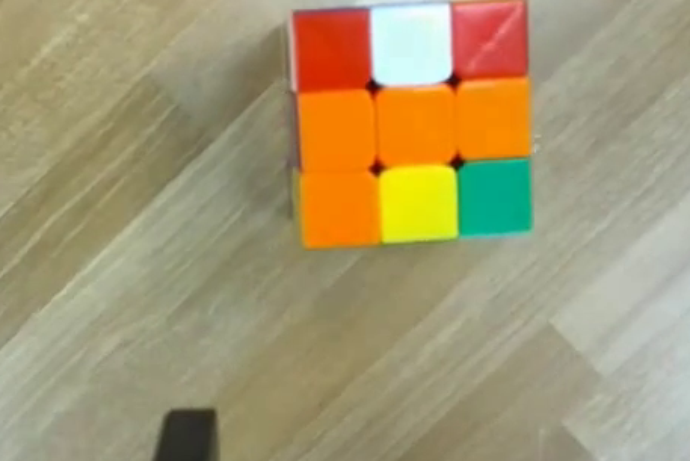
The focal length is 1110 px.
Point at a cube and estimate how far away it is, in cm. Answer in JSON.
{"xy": [408, 71], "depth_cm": 25.8}
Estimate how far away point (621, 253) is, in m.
0.34
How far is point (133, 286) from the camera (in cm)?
32.6
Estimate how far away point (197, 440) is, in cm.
14.6
